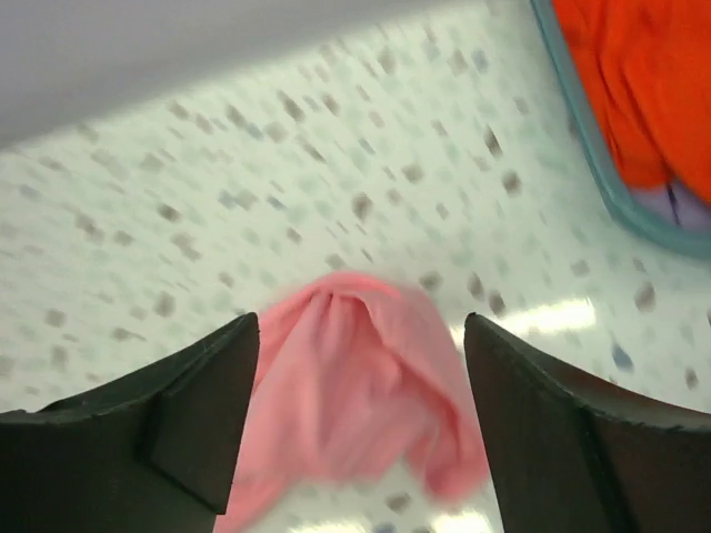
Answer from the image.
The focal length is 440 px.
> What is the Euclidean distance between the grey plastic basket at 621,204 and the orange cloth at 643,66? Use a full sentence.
The grey plastic basket at 621,204 and the orange cloth at 643,66 are 144 mm apart.
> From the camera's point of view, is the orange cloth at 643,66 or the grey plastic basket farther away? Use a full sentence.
Comparing how far the grey plastic basket and the orange cloth at 643,66 are from the camera, the farther is the orange cloth.
